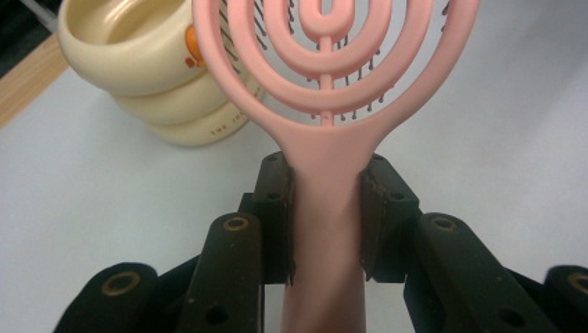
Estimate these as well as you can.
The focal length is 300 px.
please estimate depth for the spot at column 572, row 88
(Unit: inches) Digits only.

7.8

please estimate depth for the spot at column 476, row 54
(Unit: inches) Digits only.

8.7

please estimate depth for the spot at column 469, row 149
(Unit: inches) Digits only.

7.7

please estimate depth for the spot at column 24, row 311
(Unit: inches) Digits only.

8.3

